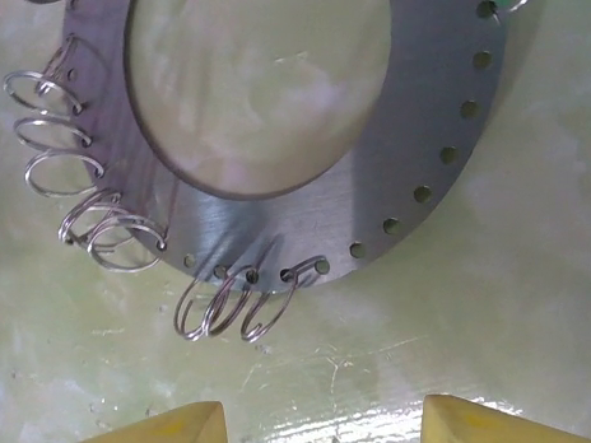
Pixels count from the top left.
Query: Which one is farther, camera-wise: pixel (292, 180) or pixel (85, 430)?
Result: Pixel (85, 430)
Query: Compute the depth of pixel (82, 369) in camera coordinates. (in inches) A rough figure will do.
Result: 7 in
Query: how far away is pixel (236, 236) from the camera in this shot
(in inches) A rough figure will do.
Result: 6 in
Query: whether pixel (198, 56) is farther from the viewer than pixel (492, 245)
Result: Yep
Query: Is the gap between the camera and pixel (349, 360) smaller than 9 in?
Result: Yep
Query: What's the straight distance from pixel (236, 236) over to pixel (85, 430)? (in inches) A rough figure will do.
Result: 4 in
